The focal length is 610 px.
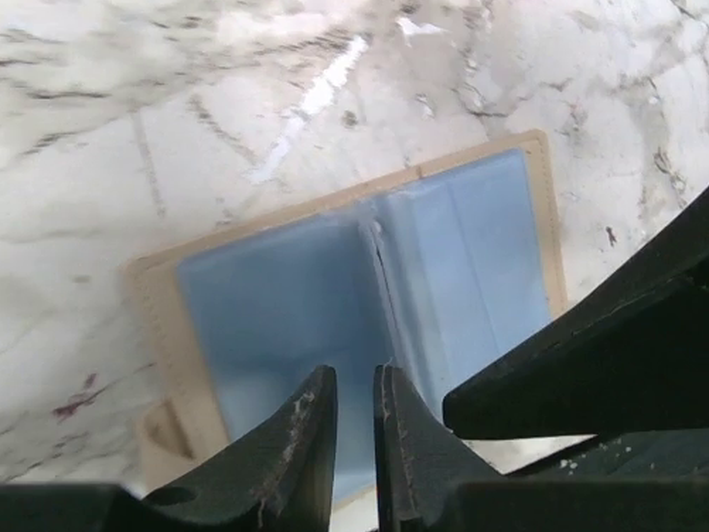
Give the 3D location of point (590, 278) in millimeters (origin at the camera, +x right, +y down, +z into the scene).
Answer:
(104, 5, 265)

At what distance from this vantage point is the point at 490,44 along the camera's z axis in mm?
225

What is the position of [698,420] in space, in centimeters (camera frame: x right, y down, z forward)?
(7.5, 3.4, 12.8)

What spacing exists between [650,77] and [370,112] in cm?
14.7

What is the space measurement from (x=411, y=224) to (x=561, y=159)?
0.259 ft

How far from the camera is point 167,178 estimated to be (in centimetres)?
17.5

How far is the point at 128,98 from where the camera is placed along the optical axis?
168mm

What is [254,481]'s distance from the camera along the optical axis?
0.078 meters

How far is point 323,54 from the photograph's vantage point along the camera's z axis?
19.4cm

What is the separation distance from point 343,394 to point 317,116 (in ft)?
0.300

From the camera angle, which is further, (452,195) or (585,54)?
(585,54)

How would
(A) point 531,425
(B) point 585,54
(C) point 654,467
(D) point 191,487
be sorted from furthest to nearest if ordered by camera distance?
1. (C) point 654,467
2. (B) point 585,54
3. (A) point 531,425
4. (D) point 191,487

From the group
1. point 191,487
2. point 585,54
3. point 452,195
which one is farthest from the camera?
point 585,54

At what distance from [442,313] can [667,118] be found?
0.497 feet

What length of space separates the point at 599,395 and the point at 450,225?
107mm

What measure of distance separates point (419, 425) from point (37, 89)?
127 millimetres

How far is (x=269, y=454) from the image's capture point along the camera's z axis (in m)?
0.088

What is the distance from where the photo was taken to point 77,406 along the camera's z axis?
6.66 inches

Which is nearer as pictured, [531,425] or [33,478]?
[531,425]

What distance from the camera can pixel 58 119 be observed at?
16.1cm

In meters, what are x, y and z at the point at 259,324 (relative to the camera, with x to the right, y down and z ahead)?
(-0.029, 0.018, 0.192)

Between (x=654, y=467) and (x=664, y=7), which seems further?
(x=654, y=467)

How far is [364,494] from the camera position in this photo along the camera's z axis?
0.218m
